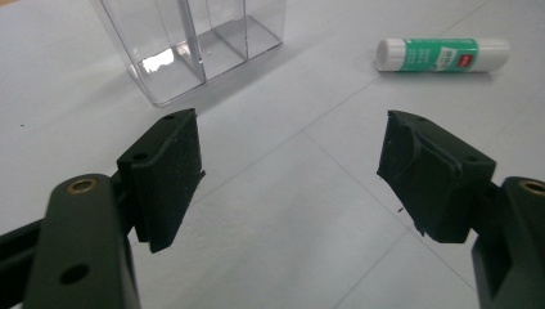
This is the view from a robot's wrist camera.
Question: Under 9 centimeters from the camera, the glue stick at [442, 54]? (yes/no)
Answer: No.

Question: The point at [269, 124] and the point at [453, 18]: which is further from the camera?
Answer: point at [453, 18]

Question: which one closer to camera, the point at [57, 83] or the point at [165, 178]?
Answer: point at [165, 178]

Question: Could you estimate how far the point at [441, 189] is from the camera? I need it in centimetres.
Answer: 8.0

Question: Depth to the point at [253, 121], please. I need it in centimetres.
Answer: 20.2

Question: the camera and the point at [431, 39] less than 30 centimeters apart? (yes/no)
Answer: Yes.

